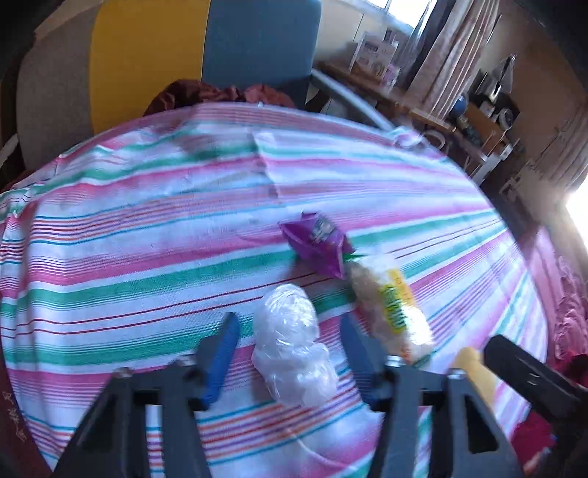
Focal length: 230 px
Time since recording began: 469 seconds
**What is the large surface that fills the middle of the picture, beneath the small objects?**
It is a bed or similar flat surface covered with a striped cloth.

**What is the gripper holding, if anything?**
Nothing; its fingers are open.

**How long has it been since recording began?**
469 seconds

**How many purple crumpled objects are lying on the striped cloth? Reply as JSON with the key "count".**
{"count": 1}

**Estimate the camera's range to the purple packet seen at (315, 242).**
About 147 millimetres.

